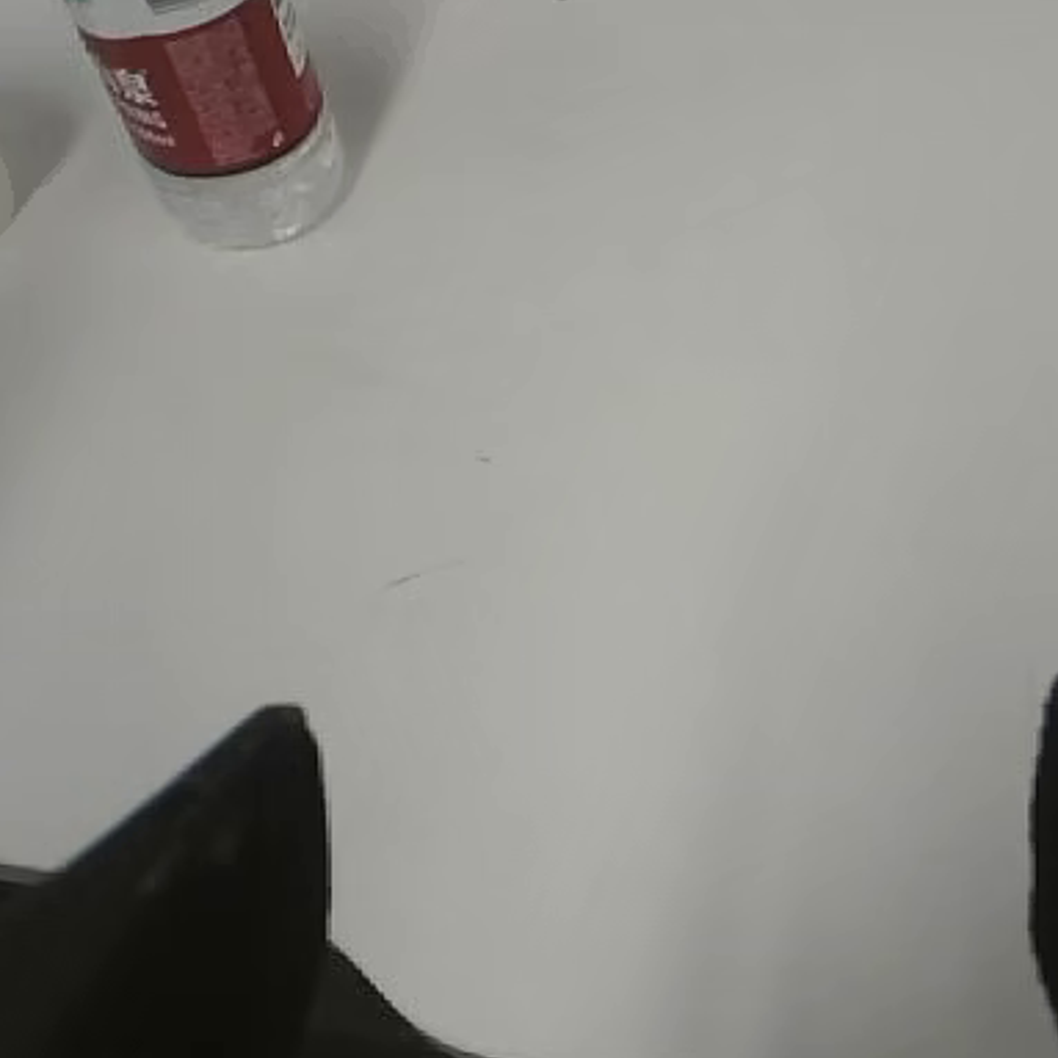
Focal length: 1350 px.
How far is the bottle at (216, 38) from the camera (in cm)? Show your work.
True size ≈ 5.9 cm
Edges: (105, 87), (289, 6)
Size in pixels = √((289 - 105)² + (87 - 6)²) = 201 px
Distance = focal length × true size / size in pixels = 1350 × 5.9 / 201 = 39.6 cm
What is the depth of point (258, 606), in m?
0.382
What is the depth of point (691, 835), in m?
0.338
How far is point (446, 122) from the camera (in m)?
0.496
